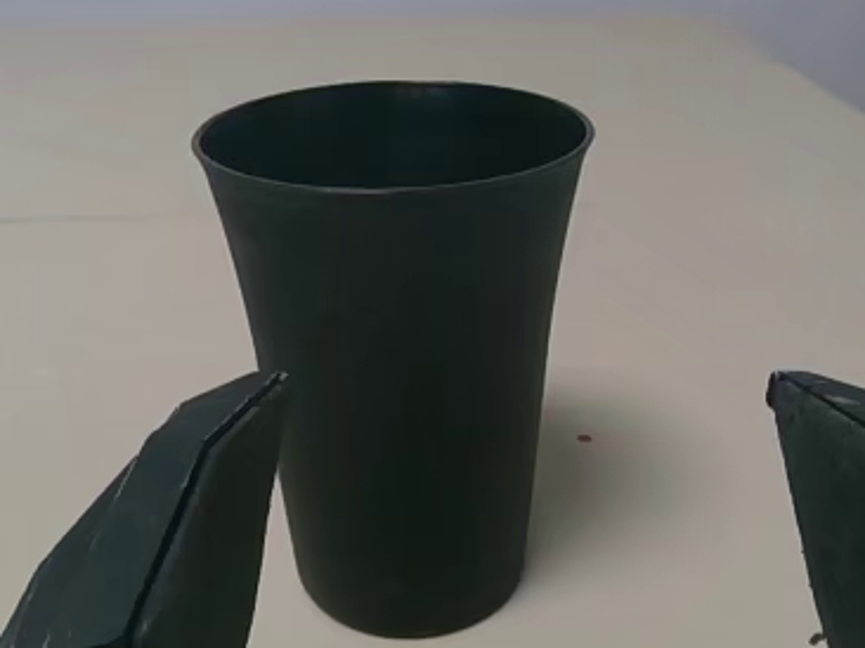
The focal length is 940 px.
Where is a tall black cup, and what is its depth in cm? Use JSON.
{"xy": [393, 353], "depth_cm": 18.9}
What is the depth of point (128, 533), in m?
0.089
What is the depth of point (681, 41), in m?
0.950
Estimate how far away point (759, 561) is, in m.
0.251
